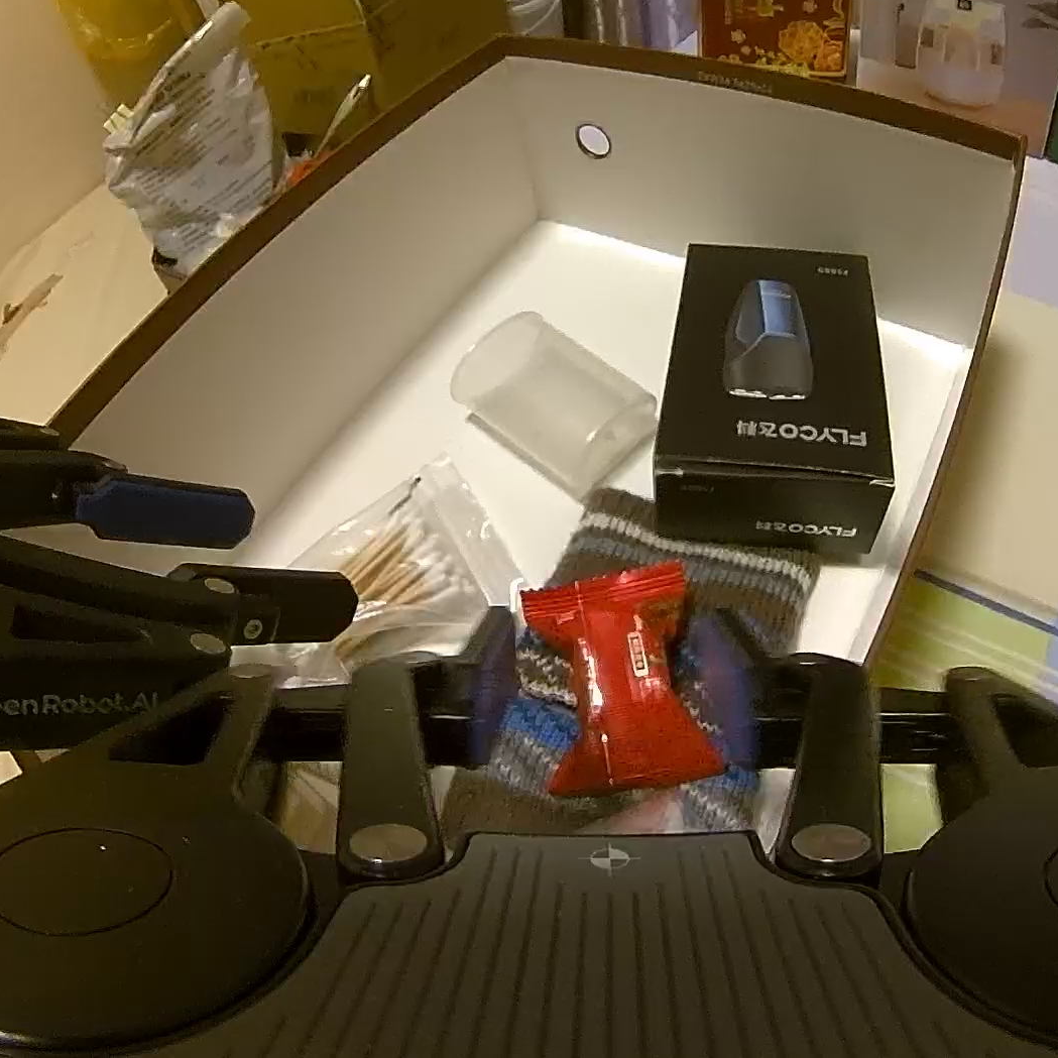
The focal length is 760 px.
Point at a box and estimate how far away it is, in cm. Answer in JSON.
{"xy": [775, 427], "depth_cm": 24.0}
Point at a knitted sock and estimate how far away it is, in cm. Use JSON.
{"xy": [763, 586], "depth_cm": 24.6}
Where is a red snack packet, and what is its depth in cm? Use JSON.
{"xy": [612, 627], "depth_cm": 21.4}
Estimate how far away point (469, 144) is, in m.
0.33
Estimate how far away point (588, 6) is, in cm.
136.6
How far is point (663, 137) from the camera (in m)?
0.32
